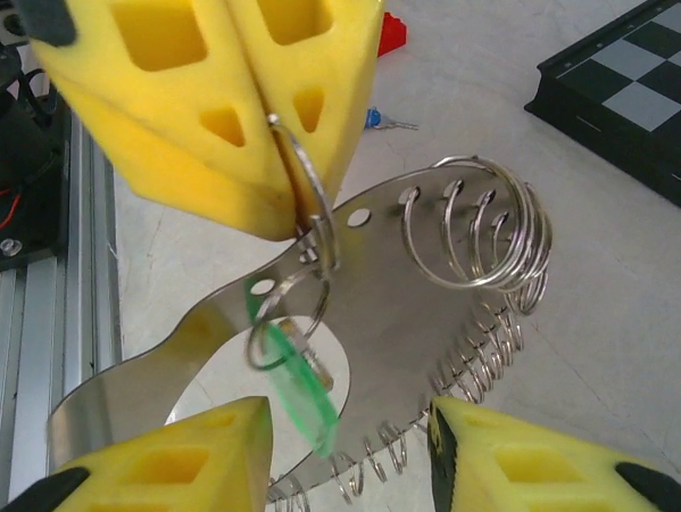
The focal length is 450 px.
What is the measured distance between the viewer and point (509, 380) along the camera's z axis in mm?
261

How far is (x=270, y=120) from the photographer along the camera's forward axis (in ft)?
0.202

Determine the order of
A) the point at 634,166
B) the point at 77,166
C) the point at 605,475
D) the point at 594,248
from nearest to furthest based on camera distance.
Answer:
the point at 605,475 → the point at 594,248 → the point at 634,166 → the point at 77,166

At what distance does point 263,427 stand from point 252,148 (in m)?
0.055

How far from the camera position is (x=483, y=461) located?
6.6 cm

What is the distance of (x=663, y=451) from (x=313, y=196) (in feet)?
0.881

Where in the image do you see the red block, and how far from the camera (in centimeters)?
(393, 35), 43.8 centimeters

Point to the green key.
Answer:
(299, 382)

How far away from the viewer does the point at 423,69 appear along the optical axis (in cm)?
42.6

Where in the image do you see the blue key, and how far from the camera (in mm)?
[384,121], 390 mm

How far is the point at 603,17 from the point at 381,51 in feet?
0.765

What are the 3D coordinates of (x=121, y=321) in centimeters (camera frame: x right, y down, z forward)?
(-14.9, 4.4, 30.3)

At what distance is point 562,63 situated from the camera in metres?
0.353

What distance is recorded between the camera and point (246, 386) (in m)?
0.271

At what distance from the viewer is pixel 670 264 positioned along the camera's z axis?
0.294 metres

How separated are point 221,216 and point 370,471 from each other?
0.698 ft

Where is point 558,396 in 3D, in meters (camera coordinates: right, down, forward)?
(0.125, 0.080, 0.254)

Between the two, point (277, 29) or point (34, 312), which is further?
point (34, 312)

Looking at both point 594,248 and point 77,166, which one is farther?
point 77,166

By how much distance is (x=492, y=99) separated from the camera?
39.5cm
